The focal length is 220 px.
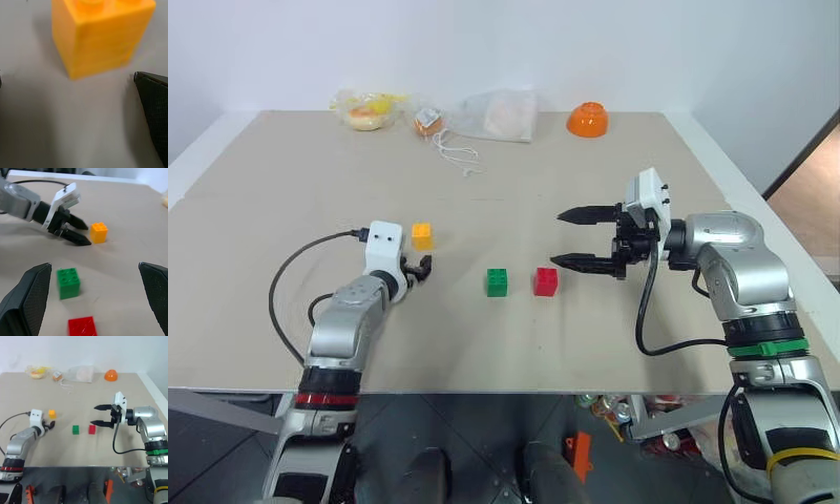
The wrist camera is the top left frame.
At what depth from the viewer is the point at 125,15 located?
0.255 ft

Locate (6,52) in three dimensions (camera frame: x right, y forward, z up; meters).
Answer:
(-0.039, 0.105, 0.016)

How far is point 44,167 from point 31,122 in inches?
0.73

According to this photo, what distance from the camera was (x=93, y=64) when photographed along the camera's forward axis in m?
0.095

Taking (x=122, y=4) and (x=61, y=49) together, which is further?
(x=61, y=49)

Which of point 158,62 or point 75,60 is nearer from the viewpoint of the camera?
point 75,60

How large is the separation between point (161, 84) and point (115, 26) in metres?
0.027

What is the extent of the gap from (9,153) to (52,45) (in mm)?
56

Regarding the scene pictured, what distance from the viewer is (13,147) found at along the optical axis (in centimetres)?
8.5

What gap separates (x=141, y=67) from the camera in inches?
4.32

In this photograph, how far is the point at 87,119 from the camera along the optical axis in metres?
0.096

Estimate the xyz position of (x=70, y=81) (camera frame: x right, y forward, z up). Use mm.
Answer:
(-7, 103, 1)

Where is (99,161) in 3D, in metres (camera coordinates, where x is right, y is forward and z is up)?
(0.006, 0.088, -0.030)

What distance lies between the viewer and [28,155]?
8.4cm

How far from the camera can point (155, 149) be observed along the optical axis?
0.094m

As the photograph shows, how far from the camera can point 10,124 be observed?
3.53 inches

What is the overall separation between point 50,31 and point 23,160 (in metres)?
0.065

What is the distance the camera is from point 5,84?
0.098 metres

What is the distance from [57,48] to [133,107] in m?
0.045
